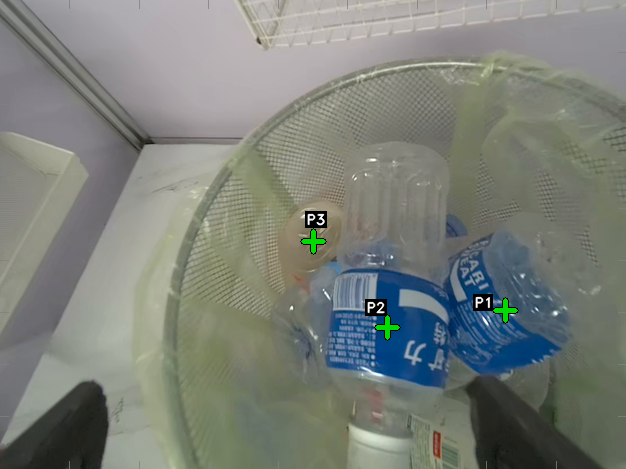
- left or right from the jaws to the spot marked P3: right
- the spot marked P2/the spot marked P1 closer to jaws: the spot marked P2
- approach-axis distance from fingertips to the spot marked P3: 191mm
